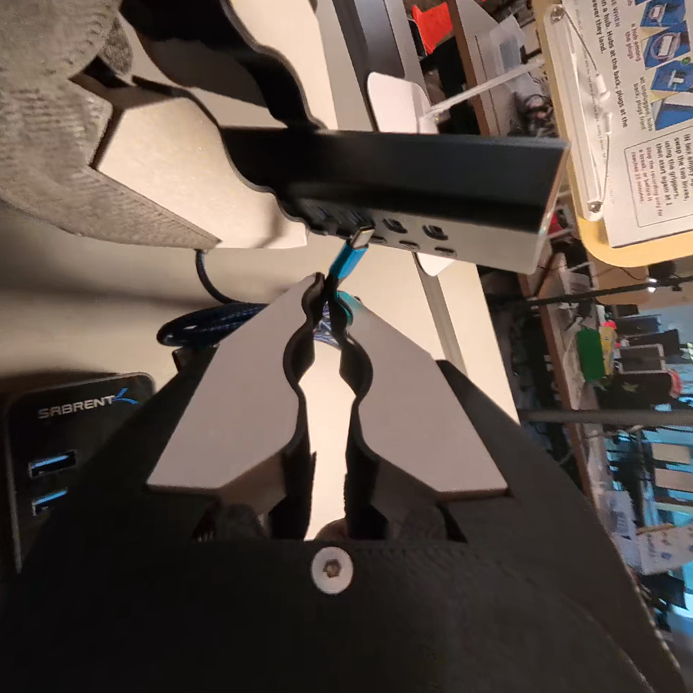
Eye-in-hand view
the point at (592, 448) camera distance (cm): 199.9
the point at (448, 57) camera distance (cm): 140.7
the point at (408, 664) or the point at (499, 454) farther away: point at (499, 454)
range to the point at (490, 329) (cm): 58.3
measured depth of the point at (138, 359) (cm): 17.2
